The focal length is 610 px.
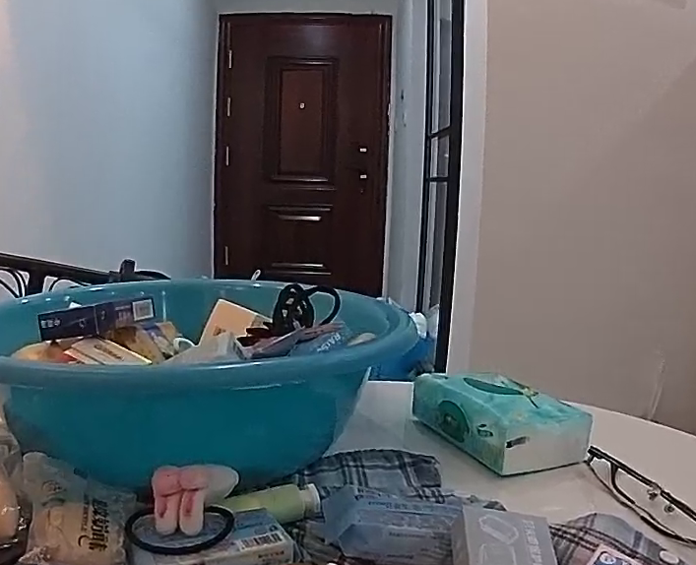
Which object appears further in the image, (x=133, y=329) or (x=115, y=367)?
(x=133, y=329)

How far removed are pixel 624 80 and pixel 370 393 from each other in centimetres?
138.6

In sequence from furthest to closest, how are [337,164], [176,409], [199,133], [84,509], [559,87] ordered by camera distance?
[337,164], [199,133], [559,87], [176,409], [84,509]

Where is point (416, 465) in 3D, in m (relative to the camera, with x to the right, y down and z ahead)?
(0.048, 0.124, 0.400)

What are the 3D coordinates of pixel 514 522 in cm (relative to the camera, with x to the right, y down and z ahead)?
(8.1, 11.1, 26.4)

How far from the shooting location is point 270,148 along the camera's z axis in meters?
4.09

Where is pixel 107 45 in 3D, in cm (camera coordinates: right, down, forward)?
(-87.0, -92.6, 203.7)

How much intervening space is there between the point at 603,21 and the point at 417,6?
75.23 inches

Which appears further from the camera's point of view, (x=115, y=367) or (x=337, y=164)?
(x=337, y=164)

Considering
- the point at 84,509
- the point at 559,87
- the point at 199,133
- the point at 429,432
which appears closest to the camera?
the point at 84,509

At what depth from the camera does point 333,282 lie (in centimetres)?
424.8

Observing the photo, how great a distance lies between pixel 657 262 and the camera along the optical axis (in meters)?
1.58

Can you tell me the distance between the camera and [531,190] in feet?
5.10

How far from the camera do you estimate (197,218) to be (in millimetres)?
3633

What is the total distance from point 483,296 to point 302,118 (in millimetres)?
2809

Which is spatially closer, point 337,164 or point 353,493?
point 353,493

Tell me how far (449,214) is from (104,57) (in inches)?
59.93

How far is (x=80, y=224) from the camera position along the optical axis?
1913mm

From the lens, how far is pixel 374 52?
157.18 inches

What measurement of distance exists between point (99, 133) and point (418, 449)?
1.98 metres

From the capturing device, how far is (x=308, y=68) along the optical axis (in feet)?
13.14

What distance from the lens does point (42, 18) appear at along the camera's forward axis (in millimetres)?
1511

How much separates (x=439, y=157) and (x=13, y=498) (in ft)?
8.93
